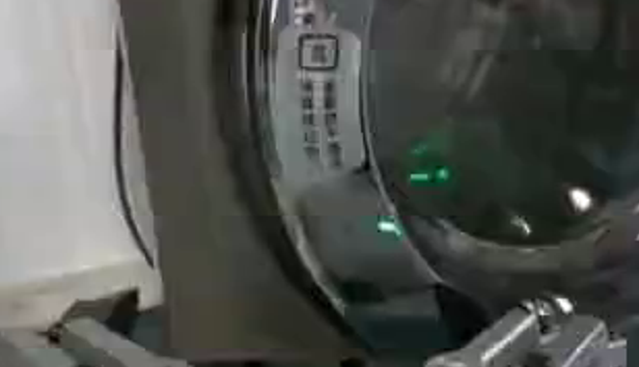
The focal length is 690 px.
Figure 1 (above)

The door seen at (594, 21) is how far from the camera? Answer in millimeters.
583 mm
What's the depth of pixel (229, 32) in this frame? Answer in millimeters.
520 mm
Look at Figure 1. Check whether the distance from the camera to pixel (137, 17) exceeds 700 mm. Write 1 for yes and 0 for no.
0
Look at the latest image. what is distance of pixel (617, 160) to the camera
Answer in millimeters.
611 mm
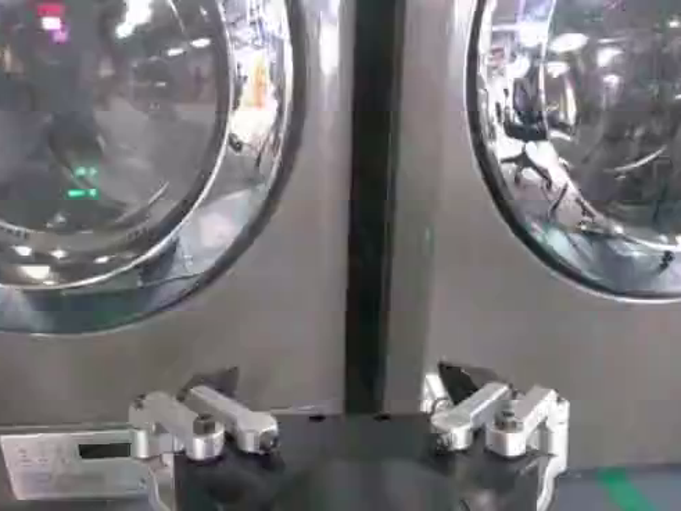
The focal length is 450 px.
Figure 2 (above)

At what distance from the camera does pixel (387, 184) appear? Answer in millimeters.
562 mm
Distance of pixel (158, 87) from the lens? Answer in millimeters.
495 mm
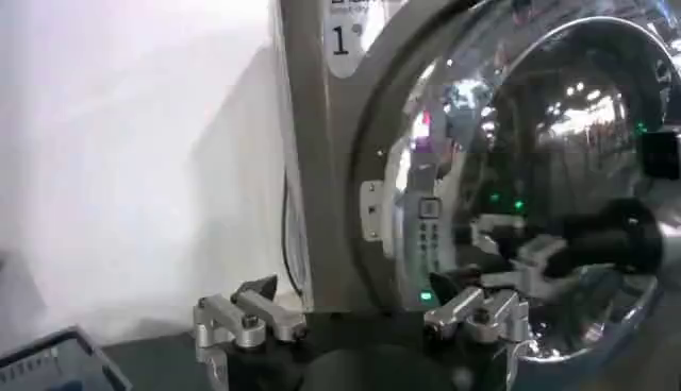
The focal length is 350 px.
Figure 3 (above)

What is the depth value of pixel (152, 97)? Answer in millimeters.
1457 mm
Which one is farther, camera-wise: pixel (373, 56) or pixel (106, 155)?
pixel (106, 155)
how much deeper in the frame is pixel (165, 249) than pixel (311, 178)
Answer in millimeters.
996 mm
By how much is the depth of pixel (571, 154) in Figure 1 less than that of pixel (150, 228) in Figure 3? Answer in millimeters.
919 mm
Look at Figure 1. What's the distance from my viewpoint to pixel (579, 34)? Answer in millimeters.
585 mm
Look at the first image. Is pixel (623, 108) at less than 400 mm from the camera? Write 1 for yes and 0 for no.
0
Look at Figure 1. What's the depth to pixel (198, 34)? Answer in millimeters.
524 mm
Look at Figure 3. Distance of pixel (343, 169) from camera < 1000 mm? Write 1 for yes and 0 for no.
1
